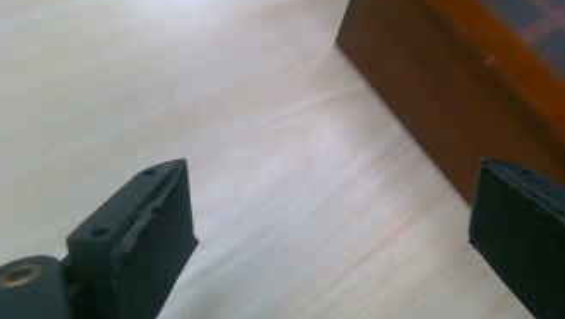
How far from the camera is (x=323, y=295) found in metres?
0.147

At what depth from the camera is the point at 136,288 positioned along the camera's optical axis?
68 millimetres

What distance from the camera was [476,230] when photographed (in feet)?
0.308

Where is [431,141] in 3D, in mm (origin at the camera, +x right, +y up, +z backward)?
(72, 9, -176)

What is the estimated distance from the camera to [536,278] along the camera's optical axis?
72 millimetres

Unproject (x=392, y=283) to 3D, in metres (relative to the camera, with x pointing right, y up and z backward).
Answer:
(0.046, -0.052, -0.153)

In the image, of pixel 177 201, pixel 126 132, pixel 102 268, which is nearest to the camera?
pixel 102 268

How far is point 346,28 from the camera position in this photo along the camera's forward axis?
19.5 cm

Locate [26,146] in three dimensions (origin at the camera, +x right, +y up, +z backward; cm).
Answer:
(-10.5, 0.5, -15.6)

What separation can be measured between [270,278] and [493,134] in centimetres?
10.7

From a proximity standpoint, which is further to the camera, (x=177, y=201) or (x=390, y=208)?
(x=390, y=208)

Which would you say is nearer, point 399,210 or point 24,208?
point 24,208

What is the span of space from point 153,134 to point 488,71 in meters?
0.140

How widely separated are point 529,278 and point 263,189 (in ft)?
0.351

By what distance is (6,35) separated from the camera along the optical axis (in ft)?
0.582

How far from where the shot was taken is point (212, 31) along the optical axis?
19.7cm

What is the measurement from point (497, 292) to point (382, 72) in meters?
0.113

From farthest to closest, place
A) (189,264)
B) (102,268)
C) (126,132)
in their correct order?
(126,132)
(189,264)
(102,268)

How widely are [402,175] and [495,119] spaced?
0.159 feet

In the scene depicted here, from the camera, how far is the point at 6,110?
0.529 ft

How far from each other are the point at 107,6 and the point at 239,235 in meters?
0.139

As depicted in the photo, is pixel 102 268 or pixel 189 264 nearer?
pixel 102 268

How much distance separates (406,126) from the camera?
0.186 meters
